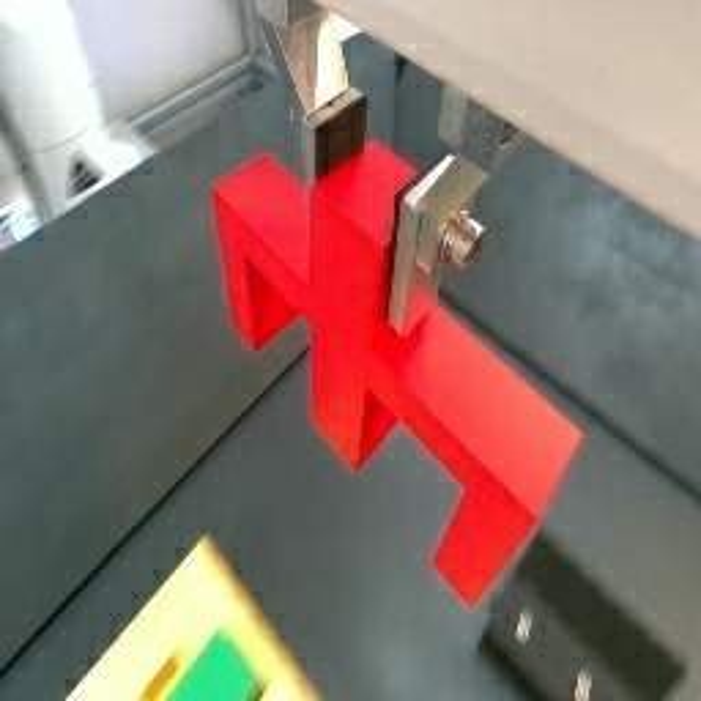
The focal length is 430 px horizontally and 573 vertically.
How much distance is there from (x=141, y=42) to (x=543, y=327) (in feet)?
2.46

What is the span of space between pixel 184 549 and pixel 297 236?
30.5 centimetres

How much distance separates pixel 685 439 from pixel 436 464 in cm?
24.2

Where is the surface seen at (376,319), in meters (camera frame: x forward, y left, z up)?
(0.141, -0.011, 0.008)

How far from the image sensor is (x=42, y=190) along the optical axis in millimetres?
456

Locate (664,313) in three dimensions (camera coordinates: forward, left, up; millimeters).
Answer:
(425, -322, 30)

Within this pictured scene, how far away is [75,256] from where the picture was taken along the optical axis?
36.9 cm

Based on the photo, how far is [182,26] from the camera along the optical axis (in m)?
0.80

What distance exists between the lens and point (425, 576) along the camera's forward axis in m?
0.38

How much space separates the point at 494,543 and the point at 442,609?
25.8 cm

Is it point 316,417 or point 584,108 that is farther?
point 316,417

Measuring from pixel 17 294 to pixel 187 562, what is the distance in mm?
215

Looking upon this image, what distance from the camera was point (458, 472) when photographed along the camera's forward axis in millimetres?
139

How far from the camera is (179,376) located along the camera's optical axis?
1.372ft

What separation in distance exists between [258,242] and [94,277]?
0.28 m

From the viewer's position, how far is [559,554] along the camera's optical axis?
35.3cm

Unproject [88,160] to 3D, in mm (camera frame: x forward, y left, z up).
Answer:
(471, 281, 161)

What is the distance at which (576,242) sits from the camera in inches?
18.33

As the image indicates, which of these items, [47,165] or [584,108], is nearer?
[584,108]

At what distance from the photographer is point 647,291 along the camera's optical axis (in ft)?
1.42

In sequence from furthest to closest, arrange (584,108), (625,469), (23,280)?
(625,469) > (23,280) > (584,108)

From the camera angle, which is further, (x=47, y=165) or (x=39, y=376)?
(x=47, y=165)

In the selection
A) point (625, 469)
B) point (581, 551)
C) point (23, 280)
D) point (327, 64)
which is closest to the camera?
point (327, 64)
